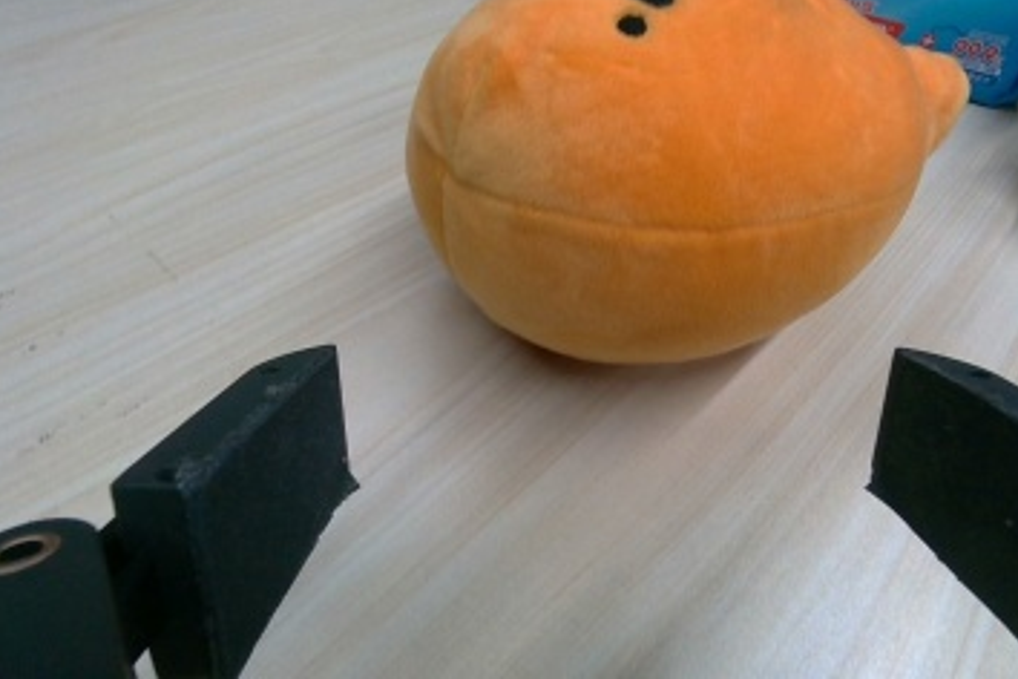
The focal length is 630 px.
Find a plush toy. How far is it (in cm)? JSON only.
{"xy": [665, 174], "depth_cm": 11.9}
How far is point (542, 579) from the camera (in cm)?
15.1
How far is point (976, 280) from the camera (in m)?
0.24
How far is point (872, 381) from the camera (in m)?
0.20
